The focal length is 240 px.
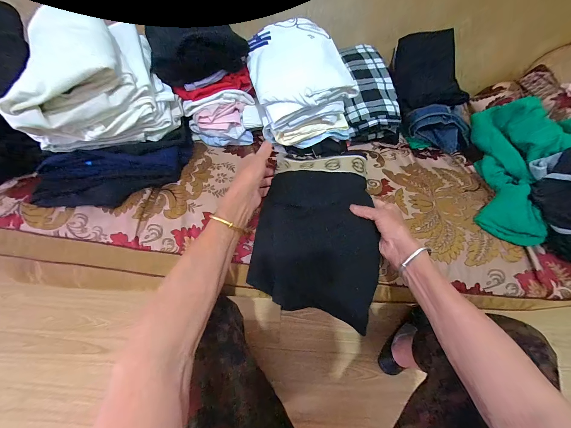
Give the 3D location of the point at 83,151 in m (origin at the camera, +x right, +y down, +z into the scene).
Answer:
(-0.356, -0.111, 0.431)

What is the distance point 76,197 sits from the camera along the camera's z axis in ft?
1.488

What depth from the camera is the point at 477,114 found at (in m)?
0.583

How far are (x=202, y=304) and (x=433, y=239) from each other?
408 millimetres

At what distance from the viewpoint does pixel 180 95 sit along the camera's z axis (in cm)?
52.0

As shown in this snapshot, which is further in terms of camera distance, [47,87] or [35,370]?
[35,370]

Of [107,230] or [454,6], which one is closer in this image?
[107,230]

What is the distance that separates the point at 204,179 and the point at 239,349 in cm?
31.5

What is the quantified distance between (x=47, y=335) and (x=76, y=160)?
28.52 inches

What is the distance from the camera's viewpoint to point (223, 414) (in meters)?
0.333

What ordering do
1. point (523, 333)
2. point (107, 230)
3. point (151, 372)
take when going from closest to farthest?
point (151, 372) → point (523, 333) → point (107, 230)

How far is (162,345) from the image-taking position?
20.5cm

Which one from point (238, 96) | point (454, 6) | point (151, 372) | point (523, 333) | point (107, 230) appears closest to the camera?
point (151, 372)

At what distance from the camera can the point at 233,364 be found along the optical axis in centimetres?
36.7

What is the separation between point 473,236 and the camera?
45.1 centimetres

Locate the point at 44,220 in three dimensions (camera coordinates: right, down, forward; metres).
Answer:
(-0.441, 0.012, 0.446)

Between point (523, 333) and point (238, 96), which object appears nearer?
point (523, 333)

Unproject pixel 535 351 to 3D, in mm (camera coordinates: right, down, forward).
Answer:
(337, 185, 329)

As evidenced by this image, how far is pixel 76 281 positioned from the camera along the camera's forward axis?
435 millimetres

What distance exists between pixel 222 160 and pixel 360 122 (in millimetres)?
320

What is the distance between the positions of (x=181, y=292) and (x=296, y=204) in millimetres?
271

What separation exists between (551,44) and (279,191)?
91.3cm

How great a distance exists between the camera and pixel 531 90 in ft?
2.123
